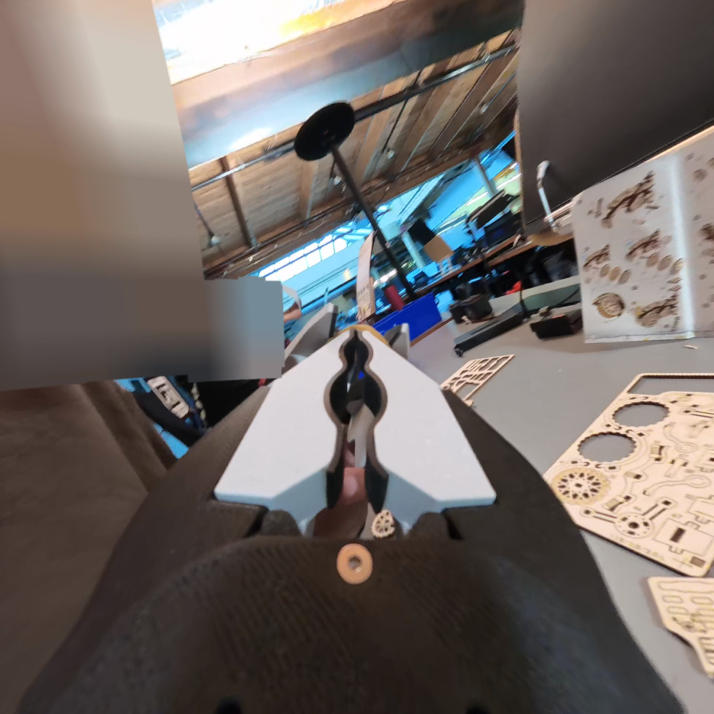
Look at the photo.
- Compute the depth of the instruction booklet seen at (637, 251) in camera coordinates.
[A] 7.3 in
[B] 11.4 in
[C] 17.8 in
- [B] 11.4 in
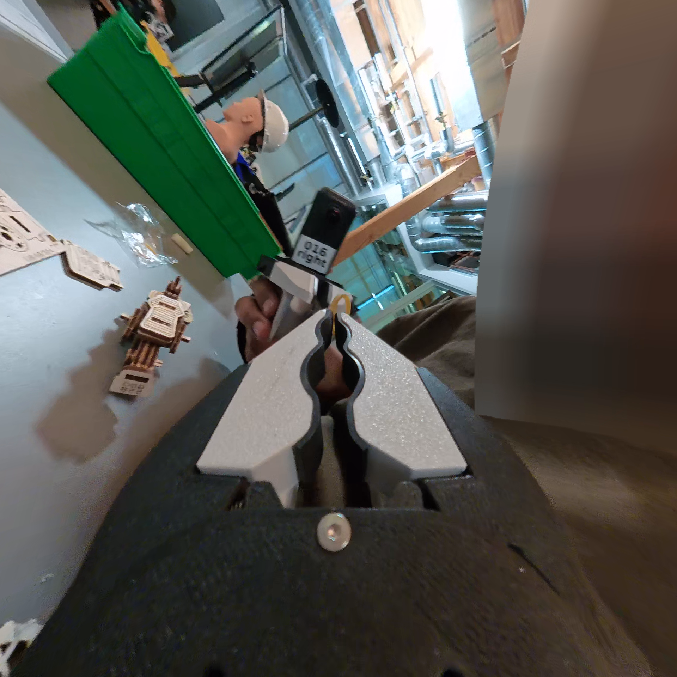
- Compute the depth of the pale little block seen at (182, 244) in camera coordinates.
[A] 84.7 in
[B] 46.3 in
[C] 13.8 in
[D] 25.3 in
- [C] 13.8 in
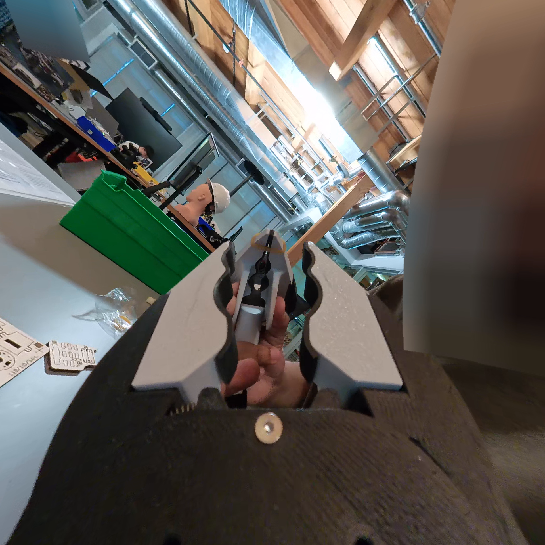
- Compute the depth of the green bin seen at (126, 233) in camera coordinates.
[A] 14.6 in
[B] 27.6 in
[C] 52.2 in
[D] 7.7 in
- [A] 14.6 in
